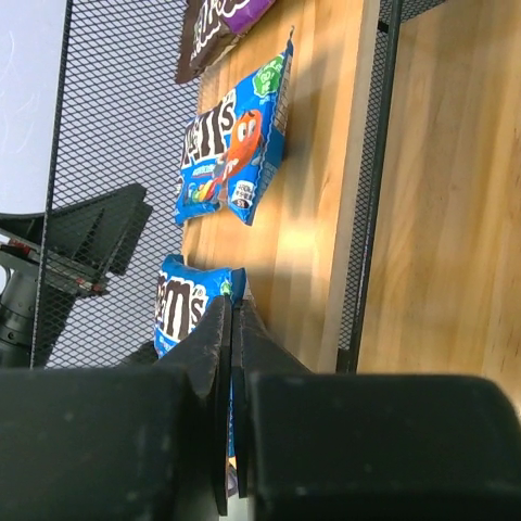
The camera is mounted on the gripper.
Is the purple bag at [215, 24] to the left or right of the plank at [478, 270] in the image?

Left

Where is the plank at [478, 270] vertically in the frame compared to the purple bag at [215, 24], up or down?

Down

